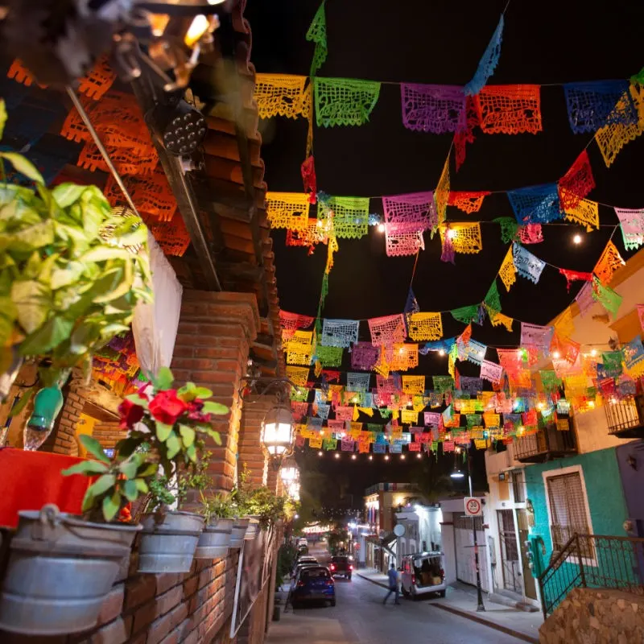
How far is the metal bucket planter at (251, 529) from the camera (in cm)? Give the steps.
Edge pixels: (255, 517), (249, 540)
Physical span ≈ 21.9 cm
Span in pixels = √((255 - 249)² + (540 - 517)²) = 24 px
Focal length ≈ 410 px
Distance = focal length · physical span / span in pixels = 410 · 21.9 / 24 = 374.1 cm
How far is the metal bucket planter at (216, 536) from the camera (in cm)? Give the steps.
Edge pixels: (214, 519), (214, 559)
Physical span ≈ 22.3 cm
Span in pixels = 559 - 519 = 40 px
Distance = focal length · physical span / span in pixels = 410 · 22.3 / 40 = 228.6 cm
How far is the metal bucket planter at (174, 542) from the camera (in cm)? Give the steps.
Edge pixels: (139, 541), (198, 541)
Physical span ≈ 22.7 cm
Span in pixels = 198 - 139 = 59 px
Distance = focal length · physical span / span in pixels = 410 · 22.7 / 59 = 157.7 cm
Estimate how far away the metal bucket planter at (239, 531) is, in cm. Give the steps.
Edge pixels: (241, 518), (235, 548)
Physical span ≈ 22.5 cm
Span in pixels = √((241 - 235)² + (548 - 518)²) = 31 px
Distance = focal length · physical span / span in pixels = 410 · 22.5 / 31 = 297.6 cm
